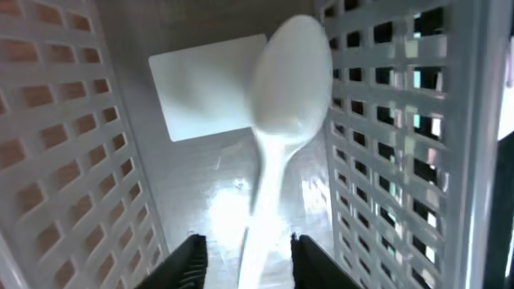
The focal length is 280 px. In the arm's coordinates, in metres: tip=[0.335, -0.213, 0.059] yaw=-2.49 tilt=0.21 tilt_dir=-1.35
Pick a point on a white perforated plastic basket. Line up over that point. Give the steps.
White perforated plastic basket: pixel (50, 169)
Where the gripper would land: (234, 180)
Error right in the picture ≈ -0.062 m
Error up in the picture ≈ 0.029 m
Picture right, in the arm's axes = (cos(yaw), sin(yaw)) = (cos(-2.49), sin(-2.49)) = (-0.795, -0.606)
Picture up, in the arm's axes = (-sin(yaw), cos(yaw)) = (0.606, -0.795)
Move = error right * picture right + error up * picture up = -0.062 * (-0.795, -0.606) + 0.029 * (0.606, -0.795) = (0.067, 0.015) m
New position = tip + move = (0.335, -0.213) + (0.067, 0.015) = (0.402, -0.198) m
Length of the move = sqrt(0.067^2 + 0.015^2) = 0.069 m
Already lined up (within 0.02 m)? 0.069 >= 0.02, so no
